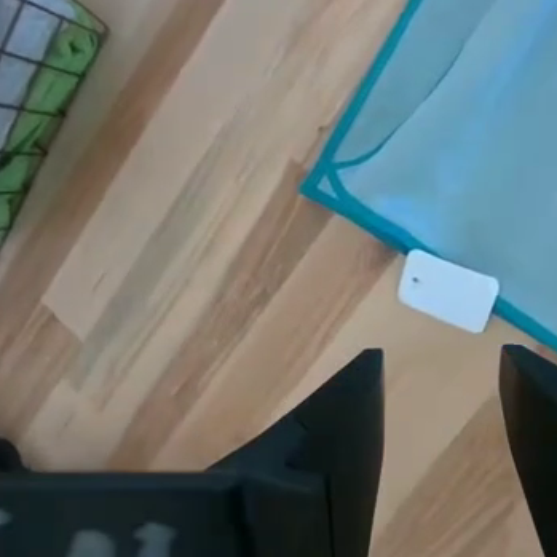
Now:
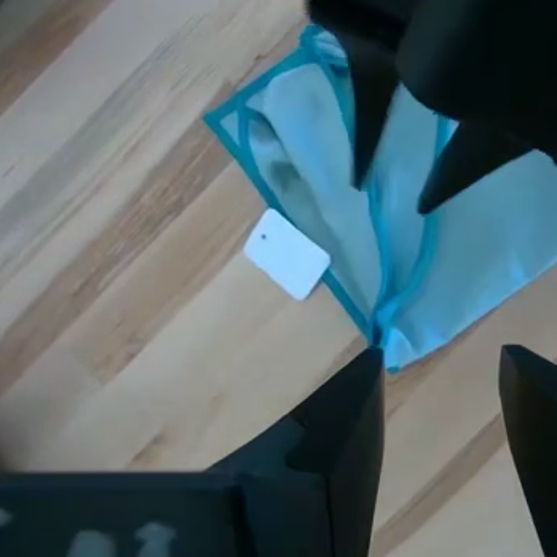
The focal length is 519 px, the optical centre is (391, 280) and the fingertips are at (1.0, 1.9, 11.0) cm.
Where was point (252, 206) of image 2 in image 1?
[349, 276]
